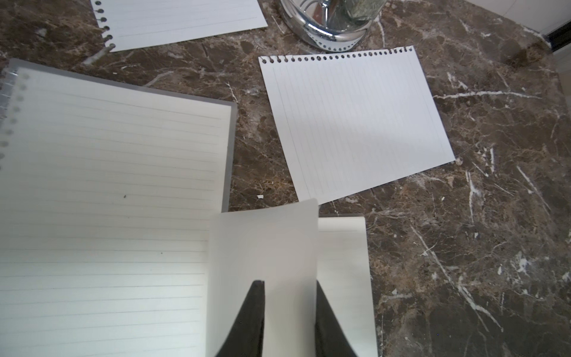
[request] i need the depth for pixel (116, 39)
(Unit: inches) Answer in a sentence.
[reply] From the look of it, pixel (116, 39) is 8.1 in from the camera.
[request] Depth estimate for pixel (69, 315), please. (Unit: inches) Answer in a sentence.
[reply] Measured from the camera, pixel (69, 315) is 6.0 in away.
[request] Please tell me the depth of pixel (458, 159) as seen from the camera. (Unit: inches) Answer in a sentence.
[reply] Pixel (458, 159) appears at a camera distance of 11.5 in.
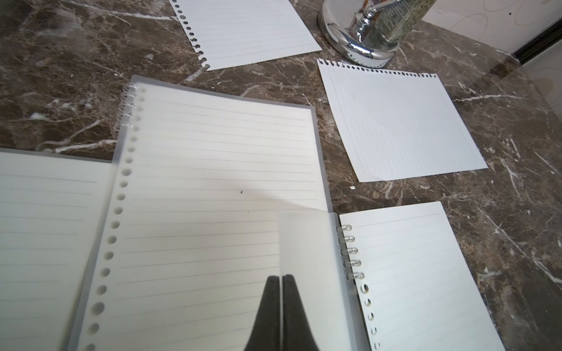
[request] i need the depth for pixel (428, 308)
(Unit: inches) Answer in a sentence.
[reply] From the look of it, pixel (428, 308) is 7.3 in from the camera.
[request] Depth estimate for pixel (412, 98), please. (Unit: inches) Answer in a sentence.
[reply] Measured from the camera, pixel (412, 98) is 12.4 in away.
[request] Please tell me the depth of pixel (145, 20) as seen from the camera. (Unit: inches) Answer in a sentence.
[reply] Pixel (145, 20) appears at a camera distance of 8.8 in.
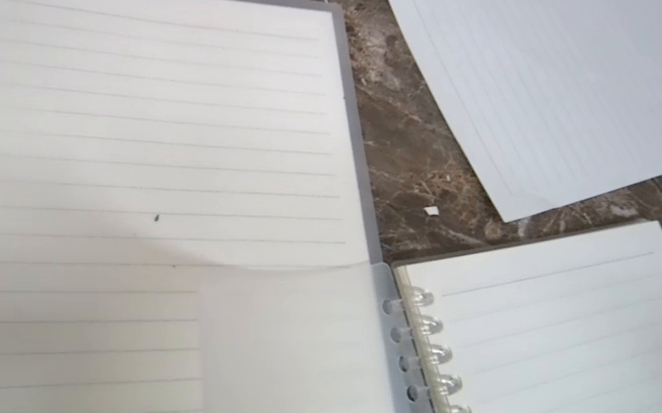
[request] i need the depth for pixel (190, 309)
(Unit: inches) Answer in a sentence.
[reply] From the look of it, pixel (190, 309) is 5.9 in from the camera.
[request] Depth estimate for pixel (415, 237), please. (Unit: inches) Answer in a sentence.
[reply] Measured from the camera, pixel (415, 237) is 8.3 in away.
[request] Please tell me the depth of pixel (619, 135) as seen from the camera. (Unit: inches) Answer in a sentence.
[reply] Pixel (619, 135) appears at a camera distance of 11.4 in.
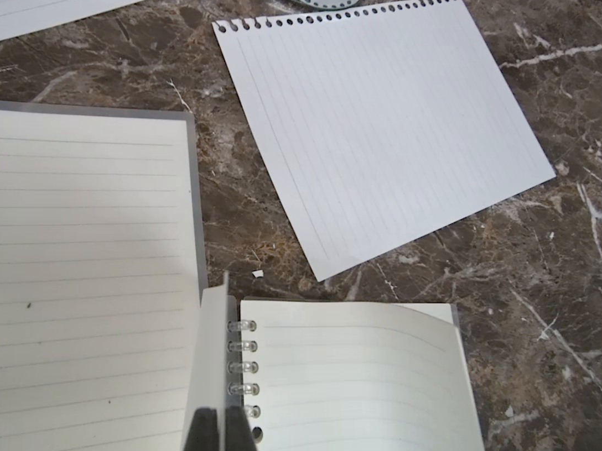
[request] i need the depth for pixel (249, 76)
(Unit: inches) Answer in a sentence.
[reply] From the look of it, pixel (249, 76) is 9.8 in from the camera.
[request] Depth estimate for pixel (110, 187), please. (Unit: inches) Answer in a sentence.
[reply] Measured from the camera, pixel (110, 187) is 7.2 in away.
[request] Please tell me the depth of pixel (227, 431) as seen from the camera. (Unit: inches) Answer in a sentence.
[reply] Pixel (227, 431) appears at a camera distance of 3.3 in.
